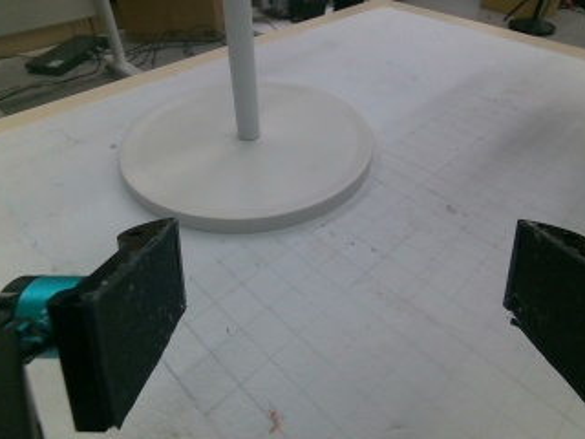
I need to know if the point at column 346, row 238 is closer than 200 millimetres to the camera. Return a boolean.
False
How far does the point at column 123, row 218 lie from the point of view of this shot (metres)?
0.278 metres, roughly.
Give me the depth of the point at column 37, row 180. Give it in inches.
Its depth is about 12.2 inches.
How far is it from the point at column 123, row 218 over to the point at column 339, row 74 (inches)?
That's roughly 11.7 inches.
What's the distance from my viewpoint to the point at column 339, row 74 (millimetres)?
It's about 453 millimetres away.
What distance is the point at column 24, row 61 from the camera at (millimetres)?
I'd say 2044 millimetres.
